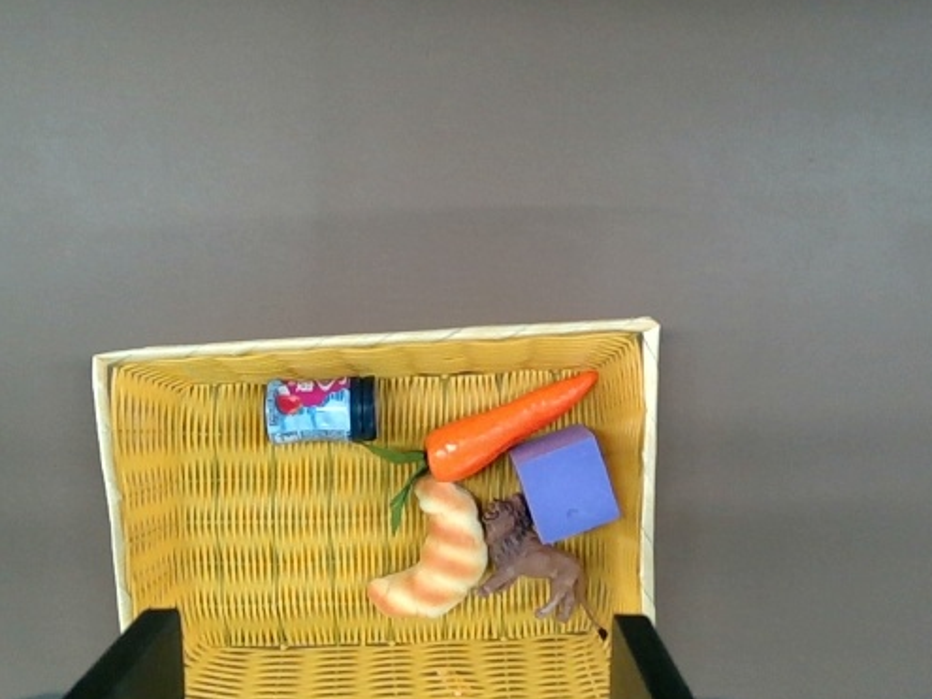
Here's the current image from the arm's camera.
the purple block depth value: 52 centimetres
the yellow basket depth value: 57 centimetres
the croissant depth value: 54 centimetres
